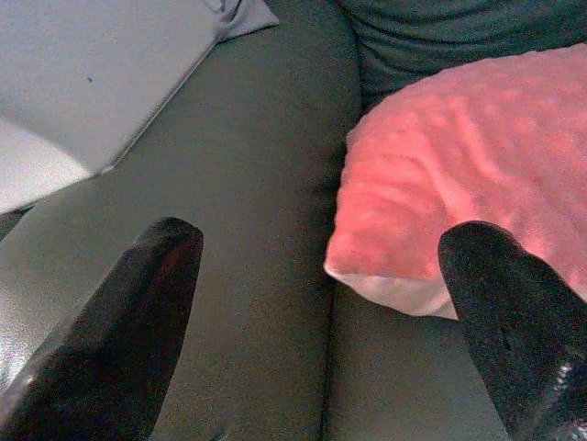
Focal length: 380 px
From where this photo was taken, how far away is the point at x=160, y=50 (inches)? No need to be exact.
approximately 14 inches
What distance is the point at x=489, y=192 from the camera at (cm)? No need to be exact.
approximately 17 centimeters
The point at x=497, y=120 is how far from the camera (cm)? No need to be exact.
approximately 20 centimeters
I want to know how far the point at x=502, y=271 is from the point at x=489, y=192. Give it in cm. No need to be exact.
approximately 11 centimeters
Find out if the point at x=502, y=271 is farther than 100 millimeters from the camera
nope
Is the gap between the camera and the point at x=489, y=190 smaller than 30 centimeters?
yep
